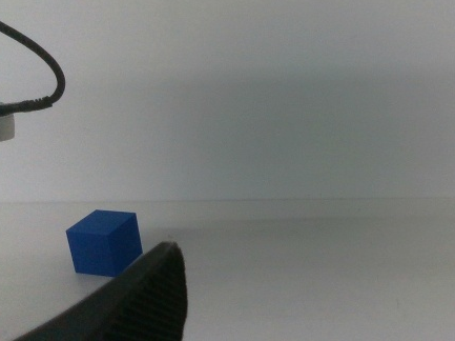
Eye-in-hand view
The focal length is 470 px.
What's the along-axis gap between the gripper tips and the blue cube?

320 millimetres

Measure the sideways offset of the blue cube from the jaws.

209 millimetres left

